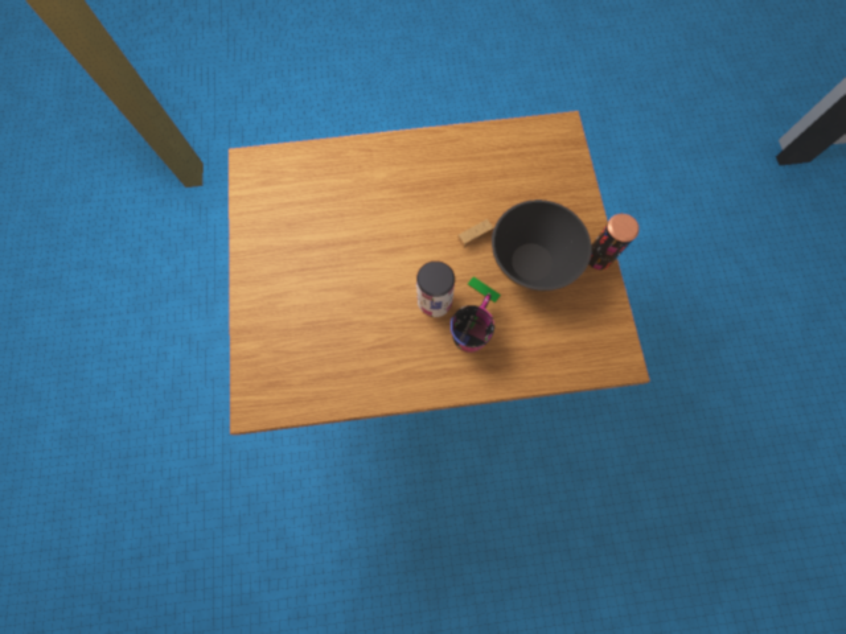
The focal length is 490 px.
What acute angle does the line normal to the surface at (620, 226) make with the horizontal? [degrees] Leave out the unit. 89
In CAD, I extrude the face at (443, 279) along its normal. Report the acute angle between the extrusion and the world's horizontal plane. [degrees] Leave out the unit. 90
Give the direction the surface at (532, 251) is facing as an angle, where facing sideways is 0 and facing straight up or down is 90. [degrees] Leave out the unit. 89
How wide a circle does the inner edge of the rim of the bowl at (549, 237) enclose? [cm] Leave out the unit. 17
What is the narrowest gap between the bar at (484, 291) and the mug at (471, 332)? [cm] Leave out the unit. 2
